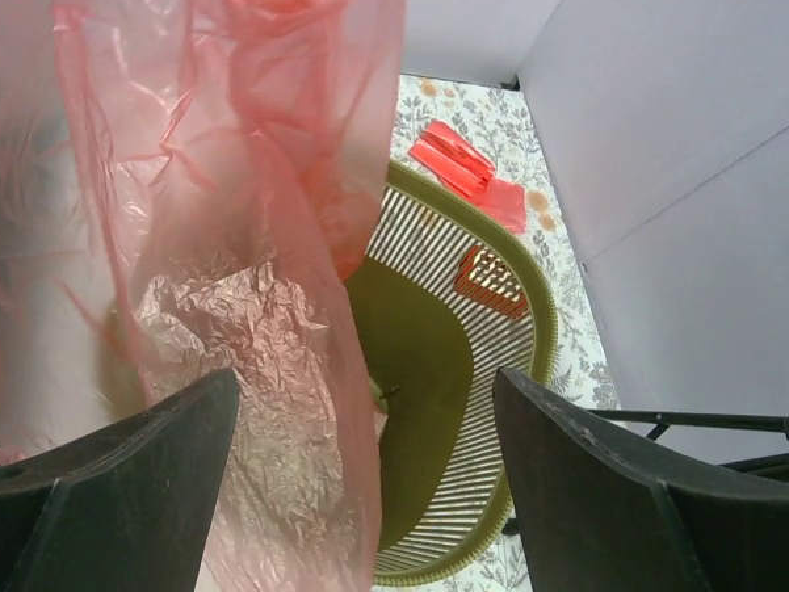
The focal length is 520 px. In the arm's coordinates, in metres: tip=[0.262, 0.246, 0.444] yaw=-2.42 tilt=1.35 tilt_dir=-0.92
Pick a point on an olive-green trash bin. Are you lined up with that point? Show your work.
Olive-green trash bin: pixel (452, 301)
Going straight down, the gripper lands at: (242, 517)
Offset right in the picture ~ 0.138 m
Offset up in the picture ~ 0.157 m
Picture right, in the arm's axes = (cos(yaw), sin(yaw)) = (cos(-2.42), sin(-2.42)) = (-0.751, -0.661)
Picture up, in the arm's axes = (-sin(yaw), cos(yaw)) = (0.661, -0.751)
Move = offset right * picture right + offset up * picture up = 0.138 * (-0.751, -0.661) + 0.157 * (0.661, -0.751) = (0.000, -0.209) m
Target = tip + move = (0.262, 0.246) + (0.000, -0.209) = (0.262, 0.037) m
Length of the move = sqrt(0.000**2 + (-0.209)**2) = 0.209 m
Lined up (within 0.02 m)? 0.209 >= 0.02, so no
